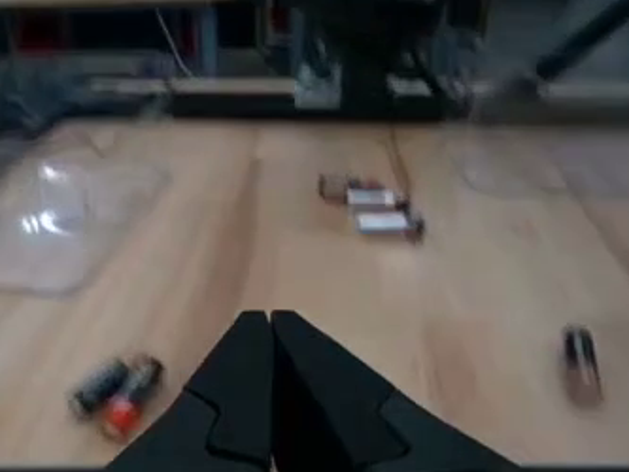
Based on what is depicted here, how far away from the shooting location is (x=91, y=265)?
0.417 metres

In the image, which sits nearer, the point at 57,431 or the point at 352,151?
the point at 57,431

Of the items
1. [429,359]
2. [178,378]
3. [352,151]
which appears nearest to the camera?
[178,378]

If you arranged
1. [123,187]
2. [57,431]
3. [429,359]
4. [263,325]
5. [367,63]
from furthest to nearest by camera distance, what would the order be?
1. [367,63]
2. [123,187]
3. [429,359]
4. [57,431]
5. [263,325]

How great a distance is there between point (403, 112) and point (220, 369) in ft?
2.174

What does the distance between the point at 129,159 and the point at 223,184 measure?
12.1cm

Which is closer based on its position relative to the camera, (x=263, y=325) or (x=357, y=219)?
(x=263, y=325)

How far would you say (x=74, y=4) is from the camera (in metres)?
2.618

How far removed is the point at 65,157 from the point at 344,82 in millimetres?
322

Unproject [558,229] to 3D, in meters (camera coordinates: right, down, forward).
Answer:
(0.179, -0.005, 0.497)

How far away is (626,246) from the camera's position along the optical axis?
476mm

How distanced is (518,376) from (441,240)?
5.92 inches

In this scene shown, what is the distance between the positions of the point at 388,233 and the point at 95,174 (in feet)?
0.931

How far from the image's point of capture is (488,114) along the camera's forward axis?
0.692 metres

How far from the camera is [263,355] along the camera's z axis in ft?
0.276

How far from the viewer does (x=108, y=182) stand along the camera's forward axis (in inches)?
21.57

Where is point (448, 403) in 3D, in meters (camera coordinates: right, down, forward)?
(0.065, 0.083, 0.320)

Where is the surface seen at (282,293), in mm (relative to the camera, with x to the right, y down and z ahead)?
(-22, 37, 401)

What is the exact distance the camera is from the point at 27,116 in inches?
24.98

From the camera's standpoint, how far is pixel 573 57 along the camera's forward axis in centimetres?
67.2

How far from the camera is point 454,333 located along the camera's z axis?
0.372 metres

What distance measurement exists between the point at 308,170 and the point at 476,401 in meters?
0.310

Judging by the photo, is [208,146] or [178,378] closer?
[178,378]
